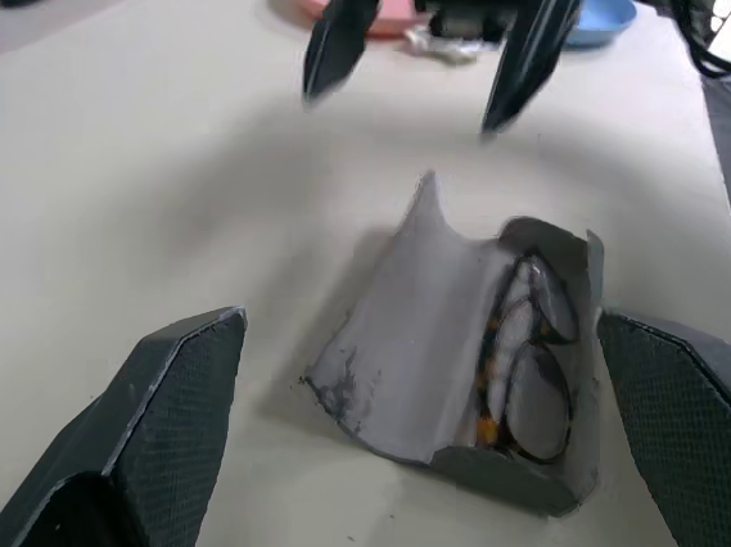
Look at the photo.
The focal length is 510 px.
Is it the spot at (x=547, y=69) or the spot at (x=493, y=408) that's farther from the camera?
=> spot at (x=493, y=408)
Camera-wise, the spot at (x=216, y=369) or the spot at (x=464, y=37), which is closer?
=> spot at (x=216, y=369)
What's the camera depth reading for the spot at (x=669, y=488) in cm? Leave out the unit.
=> 7.5
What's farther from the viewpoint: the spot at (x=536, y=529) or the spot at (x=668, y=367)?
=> spot at (x=536, y=529)
